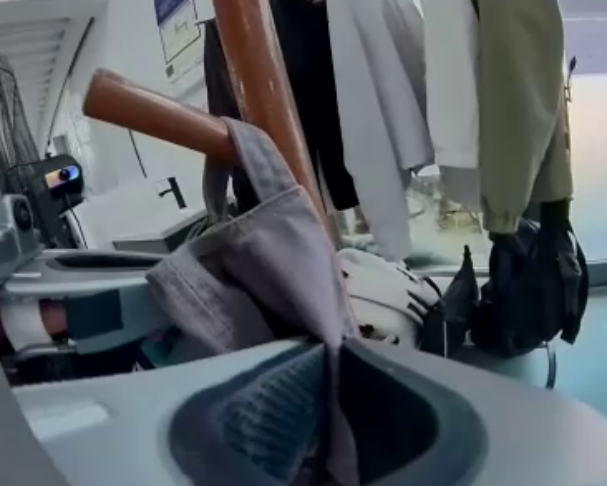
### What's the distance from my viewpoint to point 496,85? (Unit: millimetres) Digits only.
256

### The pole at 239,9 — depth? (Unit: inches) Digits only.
3.9

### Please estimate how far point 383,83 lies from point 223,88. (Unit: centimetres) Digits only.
40.4

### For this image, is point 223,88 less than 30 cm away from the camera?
No.

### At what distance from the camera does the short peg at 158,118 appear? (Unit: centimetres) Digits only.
8.2

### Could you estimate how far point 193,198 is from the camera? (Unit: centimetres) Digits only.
124.1

